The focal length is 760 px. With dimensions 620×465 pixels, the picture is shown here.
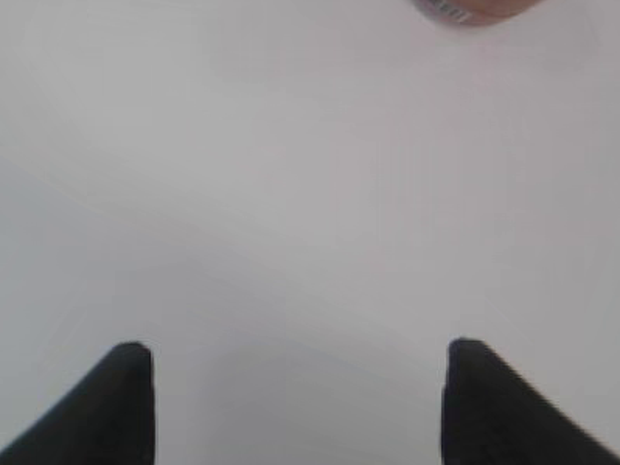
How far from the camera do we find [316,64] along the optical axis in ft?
0.949

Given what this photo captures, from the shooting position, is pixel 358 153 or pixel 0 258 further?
pixel 358 153

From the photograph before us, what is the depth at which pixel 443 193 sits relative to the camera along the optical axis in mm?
301

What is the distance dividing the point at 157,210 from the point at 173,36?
65 mm

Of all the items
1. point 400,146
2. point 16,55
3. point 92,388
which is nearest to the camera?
point 92,388

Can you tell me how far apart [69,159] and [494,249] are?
16.7cm

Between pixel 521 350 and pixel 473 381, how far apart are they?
0.710 feet

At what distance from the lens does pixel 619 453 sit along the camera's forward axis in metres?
0.319

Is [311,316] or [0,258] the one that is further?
[311,316]

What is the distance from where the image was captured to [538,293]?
0.310 metres

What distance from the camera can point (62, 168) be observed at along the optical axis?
0.900 ft

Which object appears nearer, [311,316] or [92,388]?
[92,388]

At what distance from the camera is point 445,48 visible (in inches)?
11.72

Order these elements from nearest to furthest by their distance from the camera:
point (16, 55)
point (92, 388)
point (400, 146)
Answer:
point (92, 388) → point (16, 55) → point (400, 146)

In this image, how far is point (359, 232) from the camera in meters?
0.295

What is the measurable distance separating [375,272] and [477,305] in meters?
0.044

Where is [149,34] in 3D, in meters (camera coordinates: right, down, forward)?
(-0.059, -0.073, 0.278)

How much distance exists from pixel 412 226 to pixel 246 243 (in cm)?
6.5

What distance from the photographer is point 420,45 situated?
0.296 meters

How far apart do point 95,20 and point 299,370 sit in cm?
15.0

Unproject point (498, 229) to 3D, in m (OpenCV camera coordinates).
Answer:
(0.074, -0.001, 0.306)

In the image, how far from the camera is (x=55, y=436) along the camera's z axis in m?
0.089

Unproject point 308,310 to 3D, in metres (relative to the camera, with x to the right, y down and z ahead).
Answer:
(-0.001, 0.030, 0.293)
